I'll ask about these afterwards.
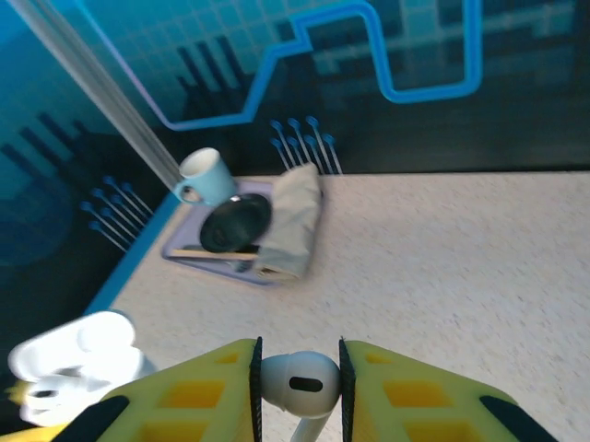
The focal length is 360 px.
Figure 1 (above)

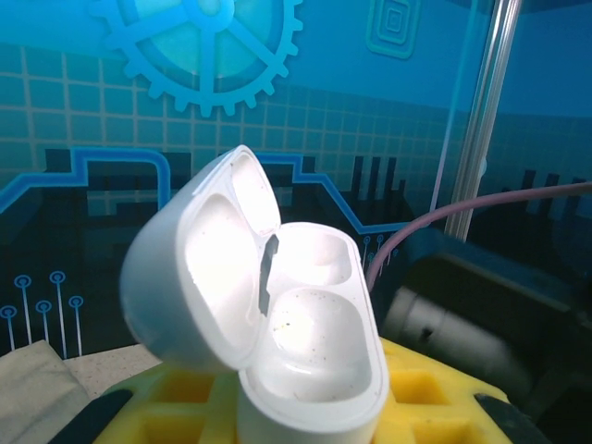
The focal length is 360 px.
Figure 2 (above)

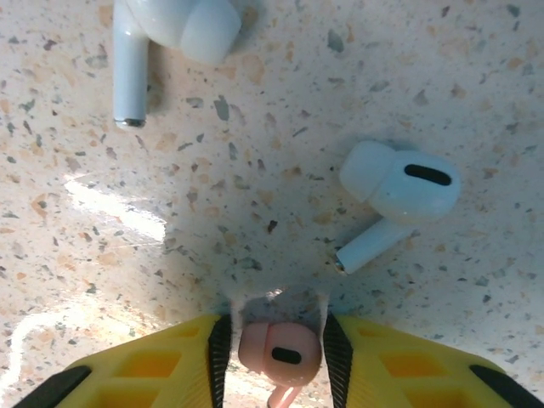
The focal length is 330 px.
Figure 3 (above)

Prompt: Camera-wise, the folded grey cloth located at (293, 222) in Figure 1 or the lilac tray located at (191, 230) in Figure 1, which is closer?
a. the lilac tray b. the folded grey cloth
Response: b

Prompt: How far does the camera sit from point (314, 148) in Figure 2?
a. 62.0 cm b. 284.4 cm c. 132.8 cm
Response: a

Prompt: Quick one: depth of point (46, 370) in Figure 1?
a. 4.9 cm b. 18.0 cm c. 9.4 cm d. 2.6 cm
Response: b

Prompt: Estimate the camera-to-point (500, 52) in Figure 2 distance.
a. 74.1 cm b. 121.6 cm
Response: a

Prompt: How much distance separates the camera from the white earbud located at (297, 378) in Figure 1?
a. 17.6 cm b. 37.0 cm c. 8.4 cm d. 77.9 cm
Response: c

